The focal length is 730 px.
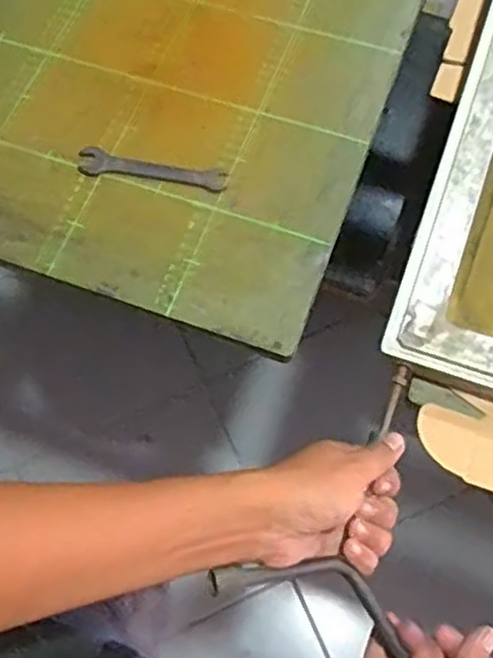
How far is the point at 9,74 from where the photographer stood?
0.63m

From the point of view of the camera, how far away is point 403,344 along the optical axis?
514 millimetres

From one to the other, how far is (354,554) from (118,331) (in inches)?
51.61

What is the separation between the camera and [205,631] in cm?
133.0

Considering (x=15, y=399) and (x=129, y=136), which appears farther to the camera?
(x=15, y=399)

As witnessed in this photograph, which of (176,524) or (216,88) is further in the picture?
(216,88)

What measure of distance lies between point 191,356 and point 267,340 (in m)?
1.14

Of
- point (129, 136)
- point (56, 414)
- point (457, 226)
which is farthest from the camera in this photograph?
point (56, 414)

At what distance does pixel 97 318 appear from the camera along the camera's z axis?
171.5 centimetres

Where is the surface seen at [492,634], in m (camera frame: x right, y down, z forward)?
(0.145, 0.180, 0.448)

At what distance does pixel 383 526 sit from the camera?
47.5 centimetres

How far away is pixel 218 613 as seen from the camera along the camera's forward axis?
1312 mm

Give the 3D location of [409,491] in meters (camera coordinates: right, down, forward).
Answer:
(0.314, 0.312, 1.444)

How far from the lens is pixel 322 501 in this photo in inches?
17.20

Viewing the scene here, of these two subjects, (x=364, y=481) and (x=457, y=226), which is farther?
(x=457, y=226)

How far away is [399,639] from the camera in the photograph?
0.47 m

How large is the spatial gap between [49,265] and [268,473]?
0.850ft

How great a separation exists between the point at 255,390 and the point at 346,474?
1.18 m

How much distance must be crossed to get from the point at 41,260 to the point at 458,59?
1.294 feet

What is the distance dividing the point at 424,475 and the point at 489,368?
977 mm

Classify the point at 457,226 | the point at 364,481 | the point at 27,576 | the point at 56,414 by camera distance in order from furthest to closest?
the point at 56,414 → the point at 457,226 → the point at 364,481 → the point at 27,576

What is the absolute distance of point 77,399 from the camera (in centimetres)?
172.1

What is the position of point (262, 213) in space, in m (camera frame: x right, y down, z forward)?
(0.013, -0.094, 0.590)
